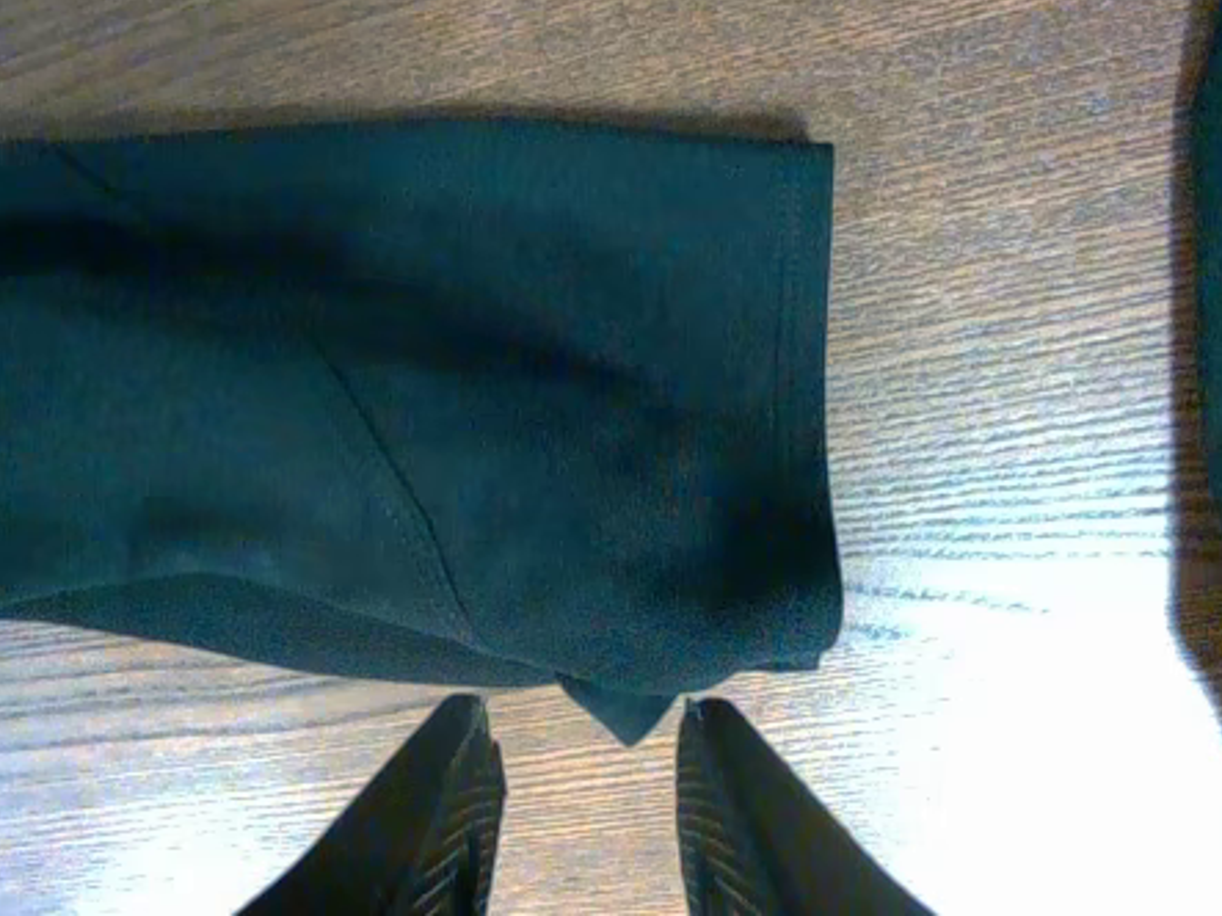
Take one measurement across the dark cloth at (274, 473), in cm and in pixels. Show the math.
Actual size ~ 13.6 cm
Edge pixels: (274, 131), (274, 663)
Apparent size = 663 - 131 = 532 px
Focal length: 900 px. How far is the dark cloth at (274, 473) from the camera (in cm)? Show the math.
Distance = focal length * actual size / apparent size = 900 * 13.6 / 532 = 23.0 cm
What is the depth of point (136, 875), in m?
0.26
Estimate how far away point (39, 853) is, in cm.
26.2
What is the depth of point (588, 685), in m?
0.22
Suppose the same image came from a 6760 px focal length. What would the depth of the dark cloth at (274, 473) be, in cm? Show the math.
Distance = focal length * actual size / apparent size = 6760 * 13.6 / 532 = 172.8 cm
